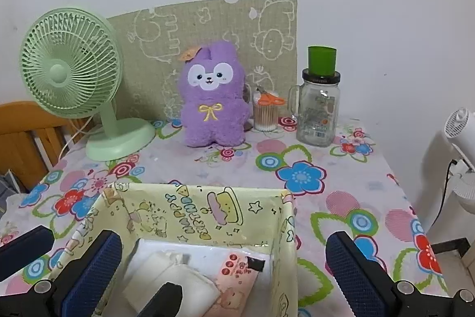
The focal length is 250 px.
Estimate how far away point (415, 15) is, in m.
0.40
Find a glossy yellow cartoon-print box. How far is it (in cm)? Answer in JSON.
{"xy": [283, 286], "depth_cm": 16.0}
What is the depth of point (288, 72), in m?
0.54
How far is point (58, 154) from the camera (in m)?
0.71
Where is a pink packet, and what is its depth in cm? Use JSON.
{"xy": [232, 291], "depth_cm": 23.1}
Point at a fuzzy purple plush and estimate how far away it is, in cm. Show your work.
Position in the image: (213, 93)
Edge pixels: (181, 97), (243, 92)
Size in pixels = √((243 − 181)² + (97 − 92)²) = 62 px
Actual size ≈ 12.4 cm
Distance from the camera = focal length × actual size ÷ size in pixels = 250 × 12.4 ÷ 62 = 50.0 cm
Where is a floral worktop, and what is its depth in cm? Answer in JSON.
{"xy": [349, 176], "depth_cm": 38.9}
